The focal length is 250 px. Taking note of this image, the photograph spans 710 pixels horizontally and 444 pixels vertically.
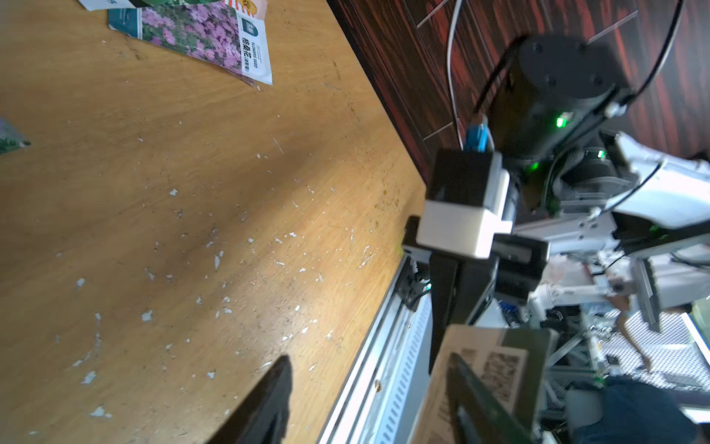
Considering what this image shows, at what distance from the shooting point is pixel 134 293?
22.4cm

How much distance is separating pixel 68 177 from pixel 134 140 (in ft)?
0.20

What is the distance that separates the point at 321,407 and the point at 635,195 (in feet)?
1.38

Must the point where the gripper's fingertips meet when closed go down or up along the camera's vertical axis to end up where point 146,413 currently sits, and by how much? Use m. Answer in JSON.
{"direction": "down", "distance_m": 0.098}

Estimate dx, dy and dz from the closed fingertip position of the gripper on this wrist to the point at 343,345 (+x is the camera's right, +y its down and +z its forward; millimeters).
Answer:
(-31, 118, 279)

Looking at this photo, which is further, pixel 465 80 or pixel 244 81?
pixel 465 80

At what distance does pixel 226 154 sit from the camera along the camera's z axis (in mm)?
321

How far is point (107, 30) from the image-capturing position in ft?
0.86

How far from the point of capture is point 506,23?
526mm

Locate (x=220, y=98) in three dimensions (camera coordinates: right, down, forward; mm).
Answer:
(-196, -162, 338)

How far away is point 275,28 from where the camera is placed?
0.46 meters

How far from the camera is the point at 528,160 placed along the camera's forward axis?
18.1 cm

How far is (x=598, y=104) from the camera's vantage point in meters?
0.15

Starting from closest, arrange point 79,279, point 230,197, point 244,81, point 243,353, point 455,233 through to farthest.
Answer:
point 455,233 < point 79,279 < point 243,353 < point 230,197 < point 244,81

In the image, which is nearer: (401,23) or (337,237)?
(337,237)

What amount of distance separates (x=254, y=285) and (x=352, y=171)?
28.7 cm

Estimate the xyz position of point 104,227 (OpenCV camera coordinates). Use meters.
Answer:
(-0.231, 0.002, 0.221)

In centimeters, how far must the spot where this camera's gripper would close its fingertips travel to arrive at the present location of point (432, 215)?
6.9

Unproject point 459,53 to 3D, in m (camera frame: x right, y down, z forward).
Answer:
(0.224, -0.379, 0.586)

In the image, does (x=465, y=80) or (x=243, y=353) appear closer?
(x=243, y=353)

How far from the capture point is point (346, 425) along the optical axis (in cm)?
34.2

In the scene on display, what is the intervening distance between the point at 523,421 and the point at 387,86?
73.7cm

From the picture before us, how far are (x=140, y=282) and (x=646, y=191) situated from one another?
500mm

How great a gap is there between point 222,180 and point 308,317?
7.93 inches

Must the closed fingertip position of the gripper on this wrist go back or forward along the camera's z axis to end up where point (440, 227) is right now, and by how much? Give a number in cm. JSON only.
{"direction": "forward", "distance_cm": 2.4}

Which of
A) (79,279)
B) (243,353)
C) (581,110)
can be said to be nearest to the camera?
(581,110)

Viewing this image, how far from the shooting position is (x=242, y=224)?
0.31 m
